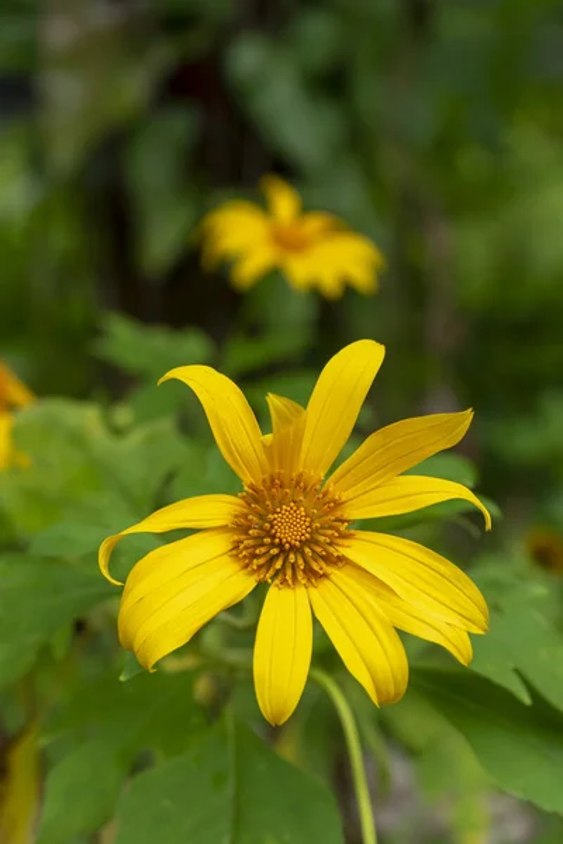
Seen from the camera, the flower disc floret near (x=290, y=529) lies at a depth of 35.3cm.
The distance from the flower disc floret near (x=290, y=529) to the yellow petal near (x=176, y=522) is 3.8cm.
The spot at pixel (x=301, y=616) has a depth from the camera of 32.8cm.
